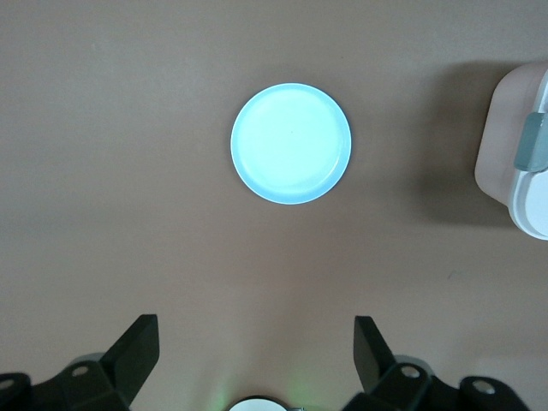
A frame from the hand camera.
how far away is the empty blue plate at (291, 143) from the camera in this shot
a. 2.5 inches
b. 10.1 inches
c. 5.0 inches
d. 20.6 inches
d. 20.6 inches
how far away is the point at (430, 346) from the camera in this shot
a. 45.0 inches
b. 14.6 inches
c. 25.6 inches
c. 25.6 inches
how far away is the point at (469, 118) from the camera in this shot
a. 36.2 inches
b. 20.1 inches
b. 20.1 inches
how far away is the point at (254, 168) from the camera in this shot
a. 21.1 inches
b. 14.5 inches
a. 21.1 inches
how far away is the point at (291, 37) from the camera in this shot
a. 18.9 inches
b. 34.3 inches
a. 18.9 inches
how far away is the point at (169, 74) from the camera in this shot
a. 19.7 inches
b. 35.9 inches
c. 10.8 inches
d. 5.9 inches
a. 19.7 inches
